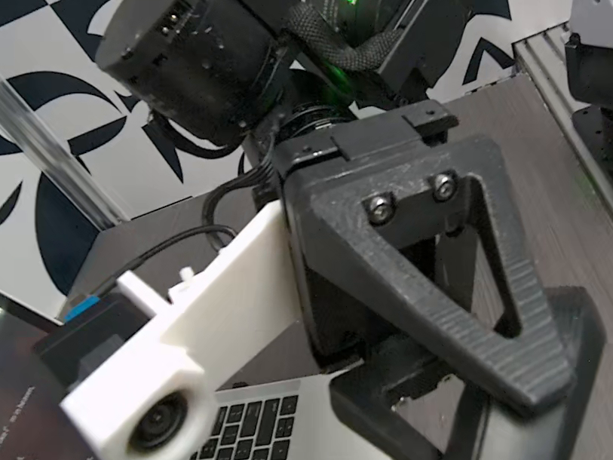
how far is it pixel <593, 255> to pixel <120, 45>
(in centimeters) The distance is about 40.5 centimeters.
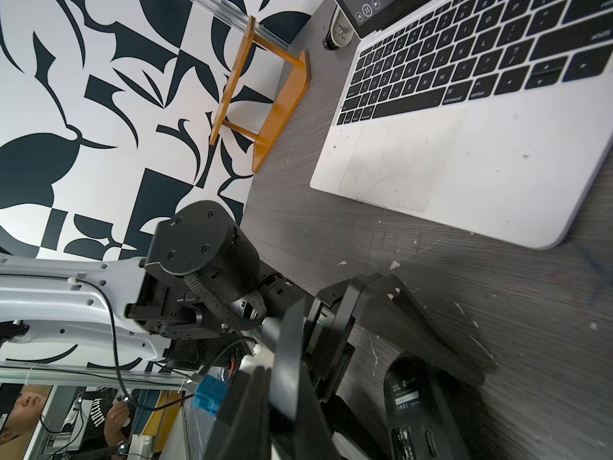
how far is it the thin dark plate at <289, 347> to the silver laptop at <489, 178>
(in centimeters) The distance is about 18.5 centimeters.
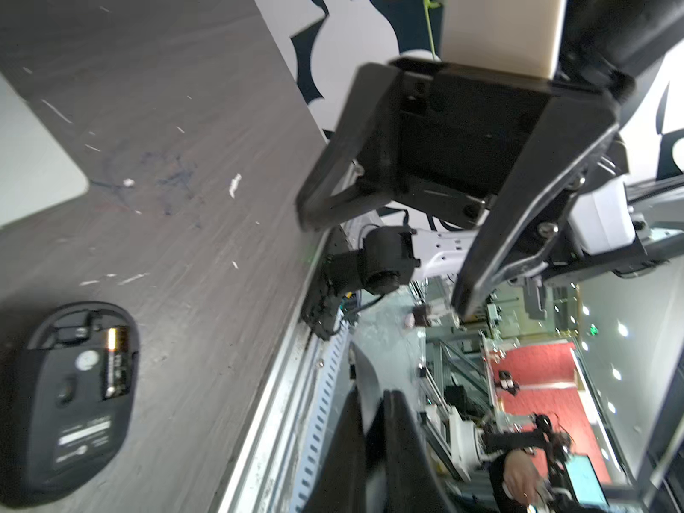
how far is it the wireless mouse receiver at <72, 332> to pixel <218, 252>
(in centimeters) The distance is about 14.1 centimeters.
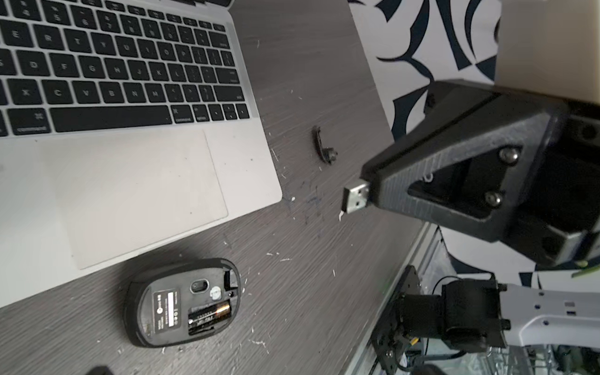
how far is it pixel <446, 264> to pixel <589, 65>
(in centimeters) The distance is about 69.4 centimeters.
